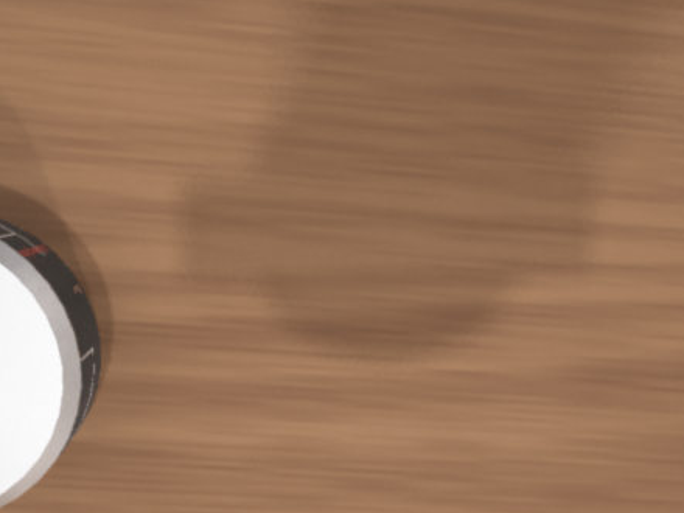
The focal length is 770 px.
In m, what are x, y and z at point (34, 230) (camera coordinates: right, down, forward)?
(-0.092, -0.008, 0.228)

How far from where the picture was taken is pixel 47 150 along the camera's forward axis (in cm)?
22.6

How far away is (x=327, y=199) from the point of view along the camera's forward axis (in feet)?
0.775

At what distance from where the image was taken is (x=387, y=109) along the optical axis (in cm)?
23.6

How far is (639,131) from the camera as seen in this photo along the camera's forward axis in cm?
24.5

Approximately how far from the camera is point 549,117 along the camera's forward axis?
0.241 metres

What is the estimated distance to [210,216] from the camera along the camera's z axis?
23.3 cm

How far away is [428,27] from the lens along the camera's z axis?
0.770 ft

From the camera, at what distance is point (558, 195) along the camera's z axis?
0.244m

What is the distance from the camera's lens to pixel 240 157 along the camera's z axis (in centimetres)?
23.2

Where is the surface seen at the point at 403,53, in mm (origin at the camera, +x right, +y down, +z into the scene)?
(18, -60, 235)

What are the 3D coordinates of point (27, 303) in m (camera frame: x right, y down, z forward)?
(-0.081, 0.012, 0.195)

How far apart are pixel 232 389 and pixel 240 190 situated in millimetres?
62
